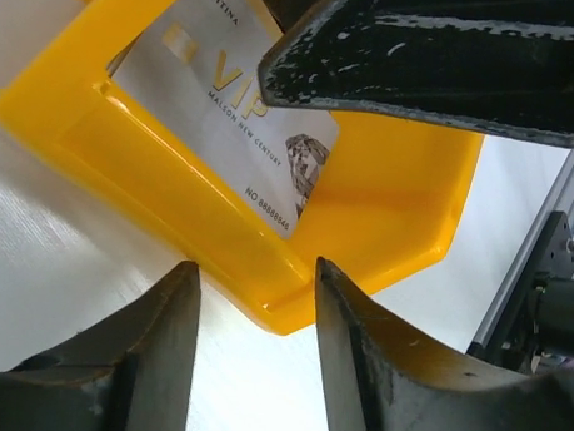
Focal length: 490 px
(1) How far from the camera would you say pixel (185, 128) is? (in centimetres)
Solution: 15.0
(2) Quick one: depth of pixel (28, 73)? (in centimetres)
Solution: 9.8
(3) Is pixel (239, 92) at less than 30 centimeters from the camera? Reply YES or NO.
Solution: YES
